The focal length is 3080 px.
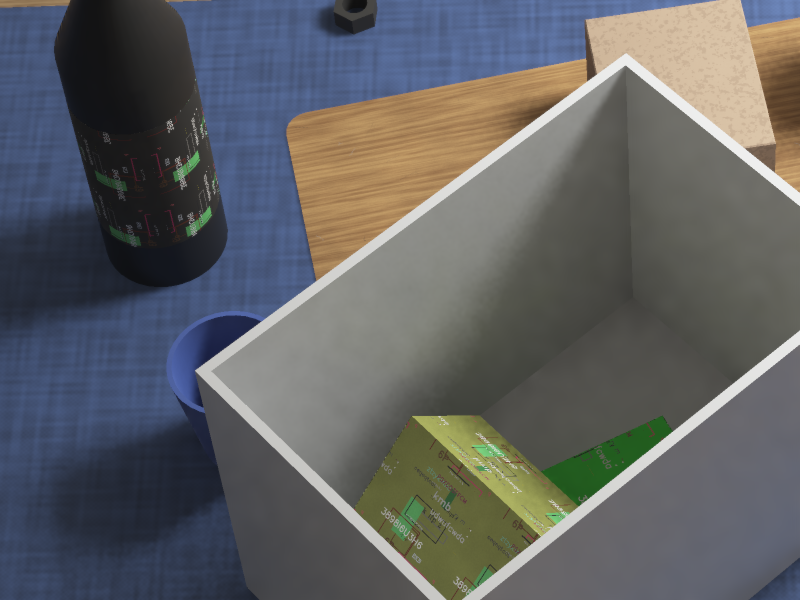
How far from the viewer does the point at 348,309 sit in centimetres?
162.4

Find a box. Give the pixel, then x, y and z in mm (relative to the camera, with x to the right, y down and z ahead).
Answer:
[459, 501], at (32, 109, 1659)

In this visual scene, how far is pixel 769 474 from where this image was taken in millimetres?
1627

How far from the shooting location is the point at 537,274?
1741 millimetres

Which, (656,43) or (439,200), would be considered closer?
(439,200)

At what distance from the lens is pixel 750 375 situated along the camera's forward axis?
60.67 inches

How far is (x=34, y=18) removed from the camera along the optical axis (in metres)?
2.010

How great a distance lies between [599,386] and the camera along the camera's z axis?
180.4 cm

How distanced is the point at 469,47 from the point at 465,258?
1.061 ft

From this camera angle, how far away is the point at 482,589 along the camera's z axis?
4.864 ft

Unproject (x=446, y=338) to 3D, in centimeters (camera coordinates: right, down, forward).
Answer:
(2.6, 2.1, 171.5)

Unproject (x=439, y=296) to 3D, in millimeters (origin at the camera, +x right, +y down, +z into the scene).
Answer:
(22, -2, 1681)

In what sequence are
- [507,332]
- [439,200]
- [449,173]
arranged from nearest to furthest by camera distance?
[439,200], [507,332], [449,173]

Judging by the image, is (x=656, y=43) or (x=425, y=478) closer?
(x=425, y=478)

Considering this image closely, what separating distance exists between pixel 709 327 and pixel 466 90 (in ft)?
0.859

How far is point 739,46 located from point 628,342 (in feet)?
0.641

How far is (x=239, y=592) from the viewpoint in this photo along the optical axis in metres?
1.748

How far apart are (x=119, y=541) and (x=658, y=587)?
33.6 centimetres
